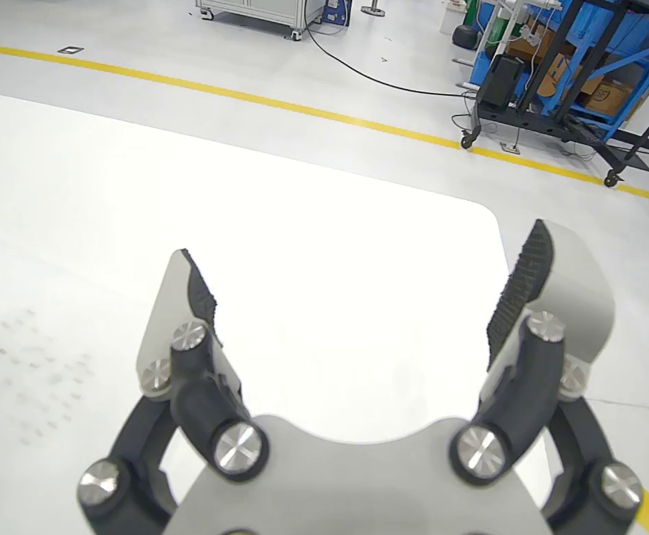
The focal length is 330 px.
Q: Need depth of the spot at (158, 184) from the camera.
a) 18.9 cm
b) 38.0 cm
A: b) 38.0 cm
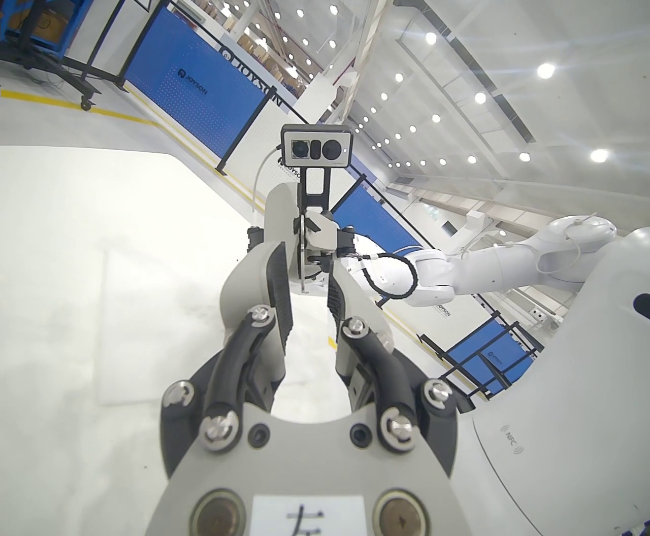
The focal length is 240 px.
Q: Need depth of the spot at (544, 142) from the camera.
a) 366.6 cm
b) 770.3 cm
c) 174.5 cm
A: a) 366.6 cm
